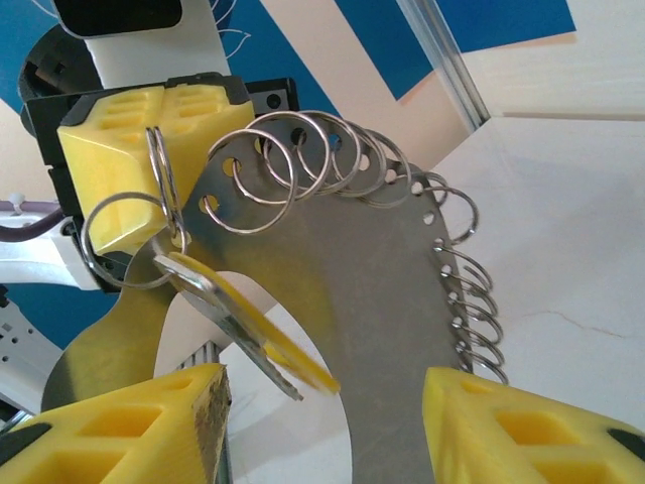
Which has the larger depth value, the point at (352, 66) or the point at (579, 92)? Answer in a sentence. Comparing how far the point at (352, 66) and the point at (579, 92) are from the camera, the farther is the point at (352, 66).
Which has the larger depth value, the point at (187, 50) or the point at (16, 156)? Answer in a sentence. Comparing how far the point at (187, 50) and the point at (16, 156) are from the camera, the farther is the point at (16, 156).
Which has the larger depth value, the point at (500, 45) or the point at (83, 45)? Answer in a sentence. Comparing how far the point at (500, 45) and the point at (83, 45) are from the camera, the farther is the point at (500, 45).
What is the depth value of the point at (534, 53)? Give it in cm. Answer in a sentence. The point at (534, 53) appears at a camera distance of 60.5 cm.
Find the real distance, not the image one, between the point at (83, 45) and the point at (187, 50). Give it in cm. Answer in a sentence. The distance from the point at (83, 45) to the point at (187, 50) is 10.1 cm.
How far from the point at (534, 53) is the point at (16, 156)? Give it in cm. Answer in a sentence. distance from the point at (16, 156) to the point at (534, 53) is roughly 82.8 cm
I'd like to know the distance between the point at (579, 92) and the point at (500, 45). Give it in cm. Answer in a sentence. A string stretched from the point at (579, 92) to the point at (500, 45) would measure 15.2 cm.
